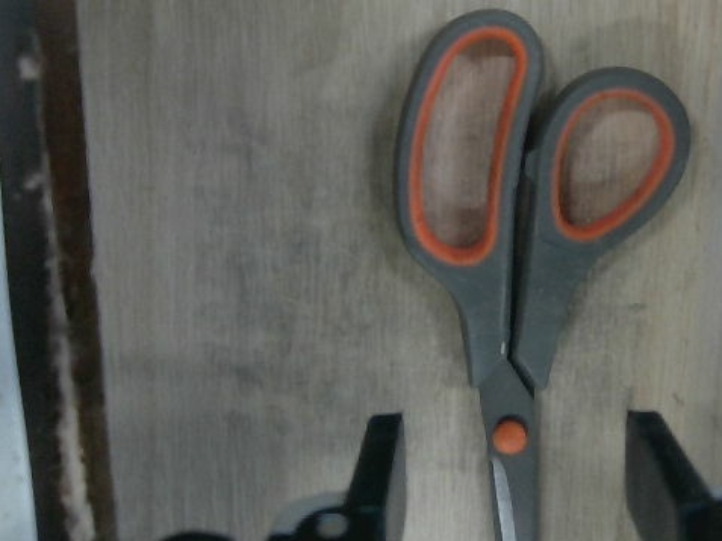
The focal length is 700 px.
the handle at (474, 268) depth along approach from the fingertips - 38 mm.
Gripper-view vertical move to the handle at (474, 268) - Up.
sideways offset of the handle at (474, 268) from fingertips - Left by 9 mm.
